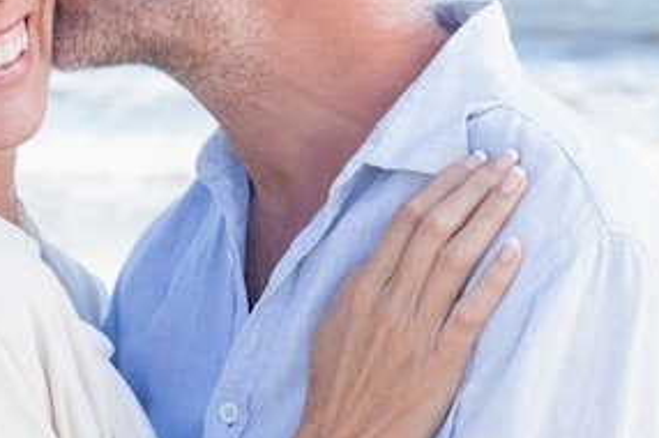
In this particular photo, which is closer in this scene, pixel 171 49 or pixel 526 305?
pixel 526 305

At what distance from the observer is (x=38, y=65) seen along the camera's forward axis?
2.66m

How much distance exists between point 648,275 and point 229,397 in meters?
0.69

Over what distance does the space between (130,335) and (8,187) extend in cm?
43

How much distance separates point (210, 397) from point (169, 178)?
8.86m

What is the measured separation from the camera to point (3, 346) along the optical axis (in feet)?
7.02

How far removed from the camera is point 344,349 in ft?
7.76

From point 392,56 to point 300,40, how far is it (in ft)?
0.50

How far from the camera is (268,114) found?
9.31 feet

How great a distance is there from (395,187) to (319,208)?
33 cm

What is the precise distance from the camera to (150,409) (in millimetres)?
2908

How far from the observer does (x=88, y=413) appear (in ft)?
7.52

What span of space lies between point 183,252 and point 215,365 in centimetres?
36

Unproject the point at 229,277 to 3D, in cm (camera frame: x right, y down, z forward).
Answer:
(-17, 10, 293)

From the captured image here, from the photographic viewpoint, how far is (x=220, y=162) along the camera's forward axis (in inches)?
120

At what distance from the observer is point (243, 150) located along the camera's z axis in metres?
2.92

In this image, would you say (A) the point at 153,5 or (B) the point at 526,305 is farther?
(A) the point at 153,5

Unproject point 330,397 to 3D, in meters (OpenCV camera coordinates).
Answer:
(0.00, 0.24, 2.35)

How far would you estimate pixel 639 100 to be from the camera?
675 inches

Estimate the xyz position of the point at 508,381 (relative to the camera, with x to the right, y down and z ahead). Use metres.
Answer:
(0.23, 0.20, 2.20)
